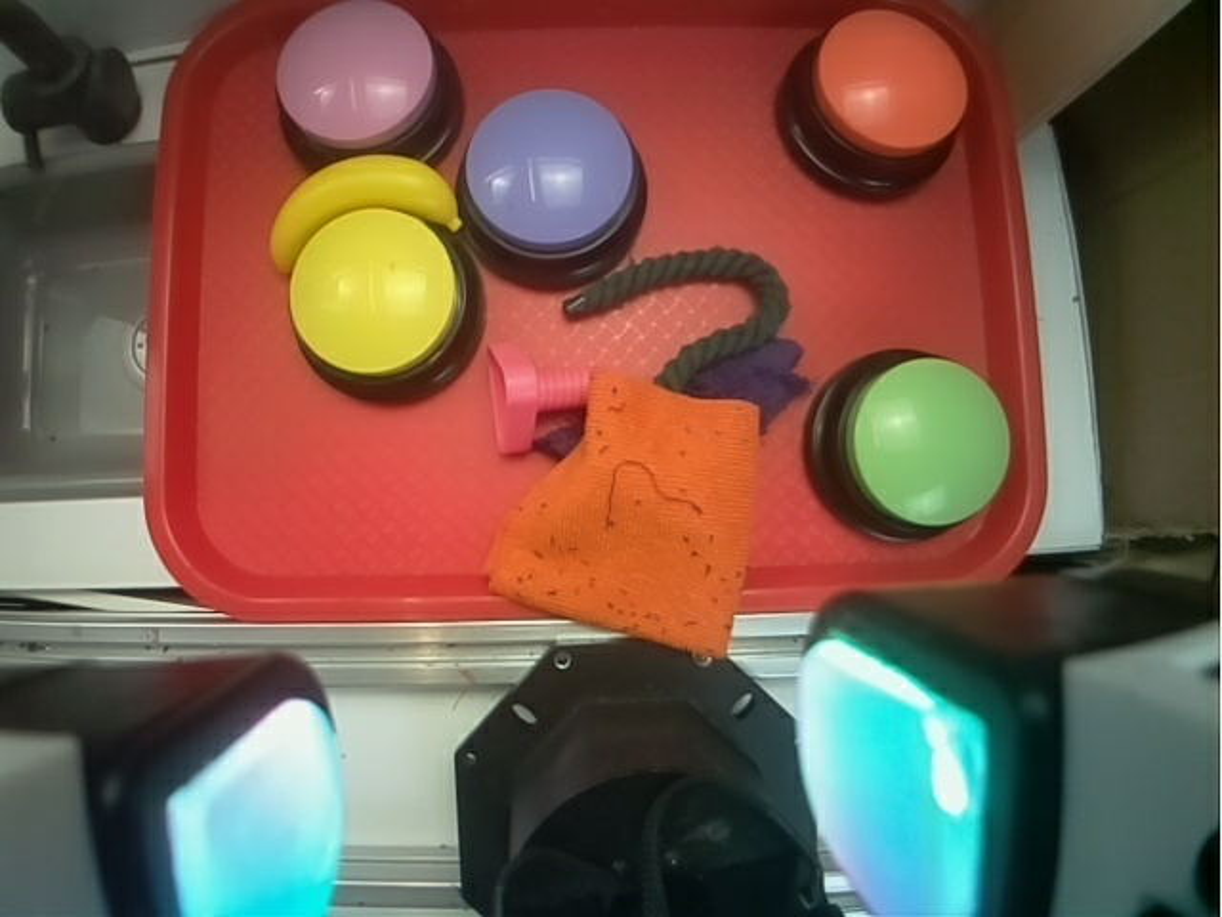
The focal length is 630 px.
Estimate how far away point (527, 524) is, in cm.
25.0
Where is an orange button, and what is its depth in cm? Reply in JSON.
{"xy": [886, 79], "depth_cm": 25.1}
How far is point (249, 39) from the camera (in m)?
0.28
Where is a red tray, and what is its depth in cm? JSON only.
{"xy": [212, 497], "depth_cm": 27.3}
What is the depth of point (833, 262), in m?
0.28
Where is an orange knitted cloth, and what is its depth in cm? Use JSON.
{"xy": [629, 505], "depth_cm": 24.1}
